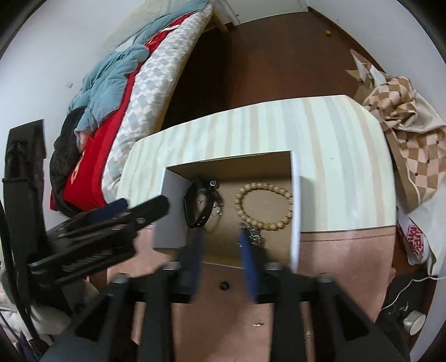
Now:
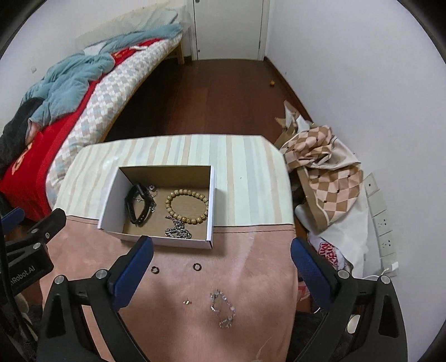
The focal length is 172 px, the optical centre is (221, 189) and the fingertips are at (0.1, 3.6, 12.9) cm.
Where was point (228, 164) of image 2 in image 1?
[312, 140]
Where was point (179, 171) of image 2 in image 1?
[250, 159]
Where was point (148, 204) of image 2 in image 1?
[212, 205]
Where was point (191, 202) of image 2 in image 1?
[269, 199]
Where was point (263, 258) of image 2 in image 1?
[359, 275]
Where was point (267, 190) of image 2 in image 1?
[367, 175]
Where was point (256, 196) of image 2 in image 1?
[354, 184]
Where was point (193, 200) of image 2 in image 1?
[271, 197]
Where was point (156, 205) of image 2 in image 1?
[223, 206]
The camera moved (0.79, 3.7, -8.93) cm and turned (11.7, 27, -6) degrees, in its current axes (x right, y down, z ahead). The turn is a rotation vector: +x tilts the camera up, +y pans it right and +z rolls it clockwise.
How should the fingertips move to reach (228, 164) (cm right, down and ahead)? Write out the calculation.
Same point in image 1: (312, 140)
Lens distortion: too large to triangulate
Estimated depth ≈ 35.5 cm
Right of the camera ≈ 1.3 cm
Down from the camera ≈ -5.1 cm
Offset = (right, down, depth) - fingertips = (1.3, -5.1, 35.5) - (0.1, 3.6, 12.9) = (1.2, -8.7, 22.6) cm
Between the fingers? no
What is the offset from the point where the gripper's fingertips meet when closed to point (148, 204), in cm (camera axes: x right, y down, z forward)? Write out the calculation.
Same point in image 1: (212, 205)
Lens distortion: small
Corrected for the turn = (212, 205) rotated by (-11.7, -27, 6) degrees = (115, 242)
Disparity in y = 242 - 204 = 38 px
Pixels from centre = 242 - 189 = 53 px
Depth = (focal length × move down - pixels from centre × move ahead) / disparity = (172 × 3.7 - 53 × (-8.93)) / 38 = (636.4 - (-473.29)) / 38 = 1109.69 / 38 = 29.2 cm
Right of the camera ≈ -13.4 cm
Down from the camera ≈ 2.8 cm
Offset = (right, down, depth) - fingertips = (-13.4, 2.8, 29.2) - (0.1, 3.6, 12.9) = (-13.5, -0.8, 16.3) cm
Between the fingers? no
